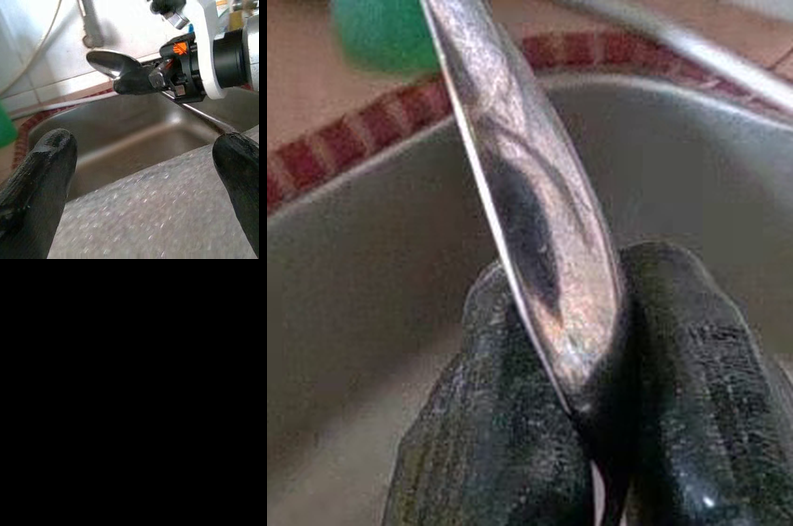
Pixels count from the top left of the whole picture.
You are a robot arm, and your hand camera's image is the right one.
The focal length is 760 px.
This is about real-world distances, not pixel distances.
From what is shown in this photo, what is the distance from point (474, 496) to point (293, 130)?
24.0 cm

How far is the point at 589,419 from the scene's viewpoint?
6.6 centimetres

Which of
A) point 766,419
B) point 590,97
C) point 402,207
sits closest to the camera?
point 766,419

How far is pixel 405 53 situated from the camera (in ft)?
0.979

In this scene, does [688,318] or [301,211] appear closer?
[688,318]

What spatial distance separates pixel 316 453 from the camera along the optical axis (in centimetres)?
32.0

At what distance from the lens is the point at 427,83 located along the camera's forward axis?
30.4 cm

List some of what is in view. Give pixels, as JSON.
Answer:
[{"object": "spoon", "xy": [514, 203]}]

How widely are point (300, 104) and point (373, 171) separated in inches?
1.54

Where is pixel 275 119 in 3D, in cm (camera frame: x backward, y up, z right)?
(-27.5, 5.3, -9.4)

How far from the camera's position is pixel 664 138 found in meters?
0.342

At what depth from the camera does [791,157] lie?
12.36 inches

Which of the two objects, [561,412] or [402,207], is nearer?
[561,412]

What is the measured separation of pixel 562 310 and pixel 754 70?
28.0 cm

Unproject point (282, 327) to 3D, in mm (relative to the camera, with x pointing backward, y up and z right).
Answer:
(-276, -23, -90)

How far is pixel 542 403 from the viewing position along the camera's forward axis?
0.210 feet

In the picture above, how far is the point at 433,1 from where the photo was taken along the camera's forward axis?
0.280 ft
